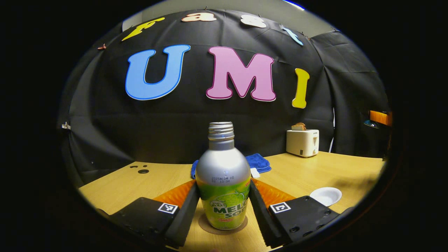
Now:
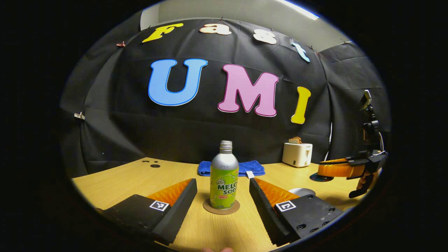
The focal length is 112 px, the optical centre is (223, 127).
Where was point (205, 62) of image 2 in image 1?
[188, 47]
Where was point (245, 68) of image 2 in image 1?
[235, 50]
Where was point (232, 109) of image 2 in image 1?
[224, 95]
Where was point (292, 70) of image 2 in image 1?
[286, 52]
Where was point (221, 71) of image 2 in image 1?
[207, 54]
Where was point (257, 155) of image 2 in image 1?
[257, 147]
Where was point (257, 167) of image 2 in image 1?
[261, 162]
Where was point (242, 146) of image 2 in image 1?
[239, 139]
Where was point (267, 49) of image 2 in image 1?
[257, 32]
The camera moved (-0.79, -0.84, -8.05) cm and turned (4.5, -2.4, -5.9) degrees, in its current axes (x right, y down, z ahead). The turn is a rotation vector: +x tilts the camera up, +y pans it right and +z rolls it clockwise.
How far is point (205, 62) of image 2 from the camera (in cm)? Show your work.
Match in image 1: (188, 47)
Lens distortion: too large to triangulate
Depth ≈ 44.8 cm
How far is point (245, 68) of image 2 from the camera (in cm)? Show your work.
Match in image 1: (235, 50)
Lens distortion: too large to triangulate
Depth ≈ 47.8 cm
